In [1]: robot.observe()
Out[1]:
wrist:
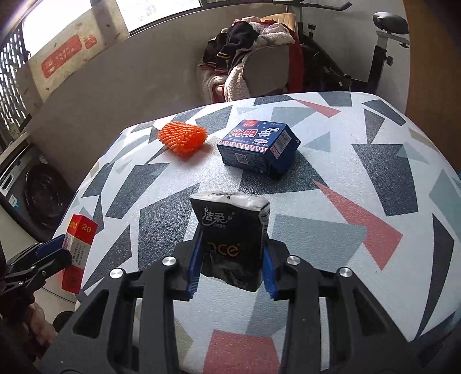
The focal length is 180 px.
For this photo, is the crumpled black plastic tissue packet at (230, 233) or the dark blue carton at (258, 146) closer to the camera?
The crumpled black plastic tissue packet.
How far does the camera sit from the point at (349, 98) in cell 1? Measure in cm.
35.5 cm.
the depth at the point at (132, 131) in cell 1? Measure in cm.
57.4 cm.
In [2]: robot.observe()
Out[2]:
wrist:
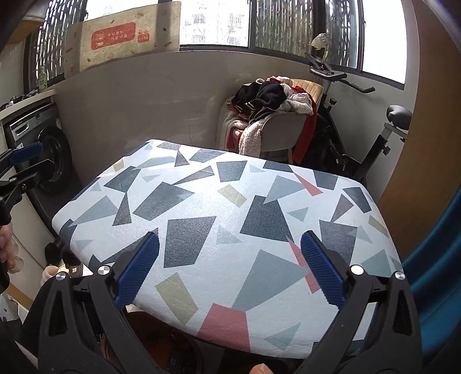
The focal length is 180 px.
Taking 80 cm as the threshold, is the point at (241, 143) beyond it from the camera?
Yes.
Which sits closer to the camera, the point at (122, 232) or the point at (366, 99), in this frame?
The point at (122, 232).
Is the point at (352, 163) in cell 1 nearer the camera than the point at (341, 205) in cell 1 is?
No.
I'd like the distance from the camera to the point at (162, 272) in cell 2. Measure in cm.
28.3 cm.
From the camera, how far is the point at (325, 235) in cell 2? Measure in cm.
36.4 cm.
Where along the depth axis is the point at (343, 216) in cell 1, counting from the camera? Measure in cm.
16.9 cm.
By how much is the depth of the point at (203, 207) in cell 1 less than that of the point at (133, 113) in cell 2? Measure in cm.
100.7 cm.
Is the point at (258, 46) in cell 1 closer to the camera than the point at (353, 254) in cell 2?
No.
